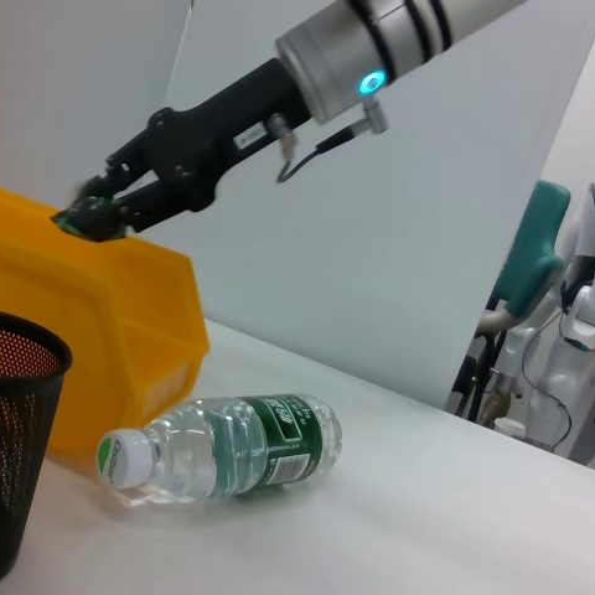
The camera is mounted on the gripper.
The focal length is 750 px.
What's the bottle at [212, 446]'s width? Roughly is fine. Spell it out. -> Six centimetres.
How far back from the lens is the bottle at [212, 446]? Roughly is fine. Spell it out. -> Forty-four centimetres.
